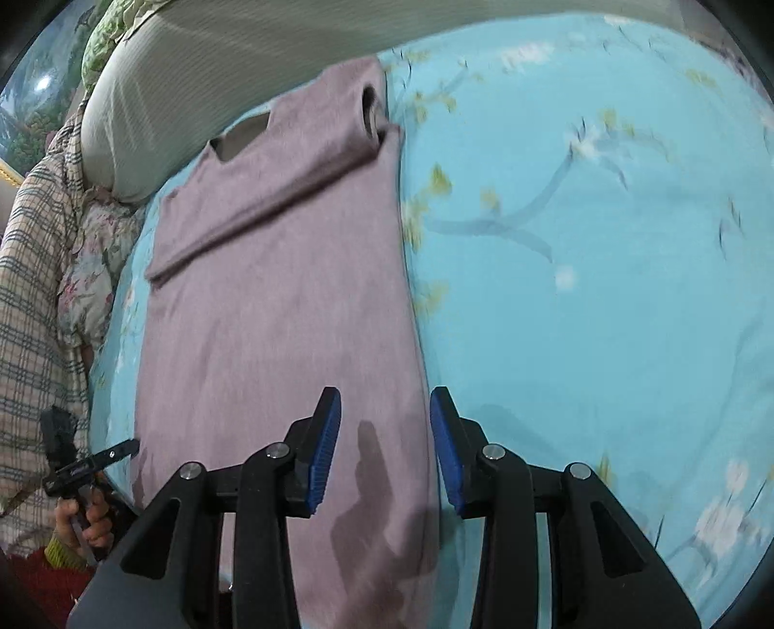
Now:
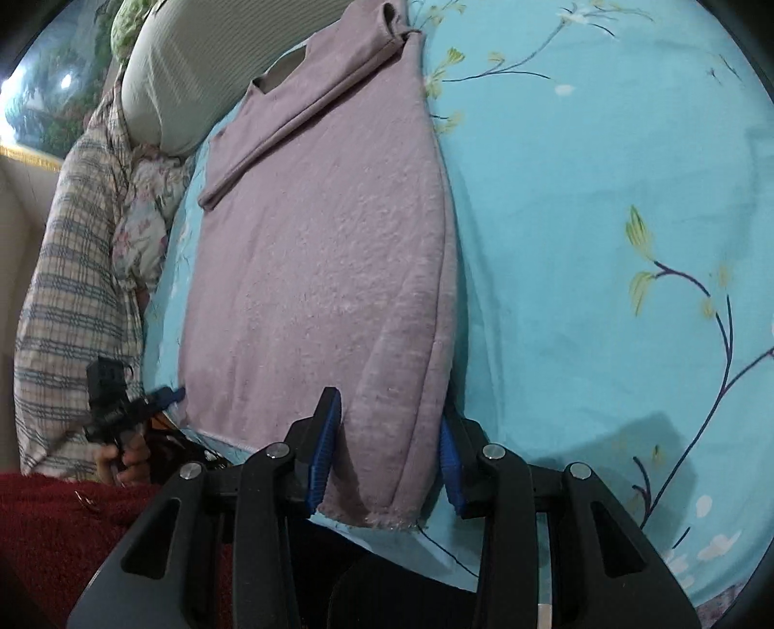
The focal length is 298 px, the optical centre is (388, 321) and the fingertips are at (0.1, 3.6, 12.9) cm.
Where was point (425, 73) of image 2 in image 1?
[403, 199]
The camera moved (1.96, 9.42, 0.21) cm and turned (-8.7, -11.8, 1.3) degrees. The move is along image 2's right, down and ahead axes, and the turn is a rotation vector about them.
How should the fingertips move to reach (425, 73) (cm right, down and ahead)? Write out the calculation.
In image 1: (403, 199)
Lens distortion: too large to triangulate
Depth ~ 19.3 cm
Right of the camera ~ 3.3 cm
Down from the camera ~ -21.7 cm
Offset = (right, down, depth) - fingertips = (3.3, -21.7, 19.3) - (0.1, 3.6, 12.9) = (3.2, -25.3, 6.4) cm
If I closed now, would that point be between the fingertips? no
